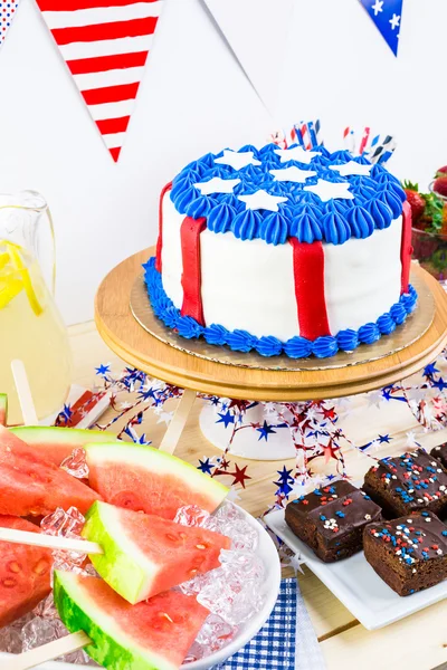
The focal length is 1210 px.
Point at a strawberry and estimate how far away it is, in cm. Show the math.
Location: (415, 200)
Opposite edges: (408, 181), (418, 220)
Span in the image = √((418 − 408)² + (220 − 181)²) = 40 px
Real span ≈ 4.1 cm
Depth = focal length × real span / span in the image = 1210 × 4.1 / 40 = 124.0 cm
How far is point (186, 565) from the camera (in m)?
0.761
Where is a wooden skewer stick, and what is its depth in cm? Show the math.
Location: (48, 651)
Opposite edges: (5, 668), (88, 637)
Span in the image = √((88 − 5)² + (668 − 637)²) = 89 px
Real span ≈ 5.2 cm
Depth = focal length × real span / span in the image = 1210 × 5.2 / 89 = 70.7 cm
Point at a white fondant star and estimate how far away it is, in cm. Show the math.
Location: (263, 200)
Opposite edges: (238, 199), (286, 201)
Span in the image = √((286 − 238)² + (201 − 199)²) = 48 px
Real span ≈ 3.8 cm
Depth = focal length × real span / span in the image = 1210 × 3.8 / 48 = 95.8 cm
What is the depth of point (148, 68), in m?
1.194
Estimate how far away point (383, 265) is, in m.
0.971
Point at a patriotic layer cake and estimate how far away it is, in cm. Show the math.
Location: (282, 251)
Opposite edges: (157, 251), (409, 254)
Span in the image = √((409 − 157)² + (254 − 251)²) = 252 px
Real span ≈ 20.0 cm
Depth = focal length × real span / span in the image = 1210 × 20.0 / 252 = 96.0 cm
